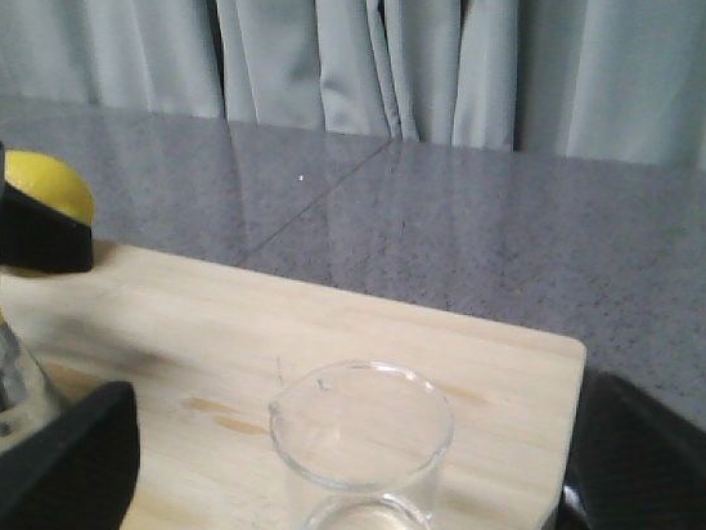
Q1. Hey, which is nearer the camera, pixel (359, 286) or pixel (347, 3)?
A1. pixel (359, 286)

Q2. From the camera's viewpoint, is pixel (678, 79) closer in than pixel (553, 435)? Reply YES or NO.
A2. NO

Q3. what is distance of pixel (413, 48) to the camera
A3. 58.5 cm

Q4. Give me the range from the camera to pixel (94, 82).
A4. 78.6 cm

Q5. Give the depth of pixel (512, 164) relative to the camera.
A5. 56.2 cm

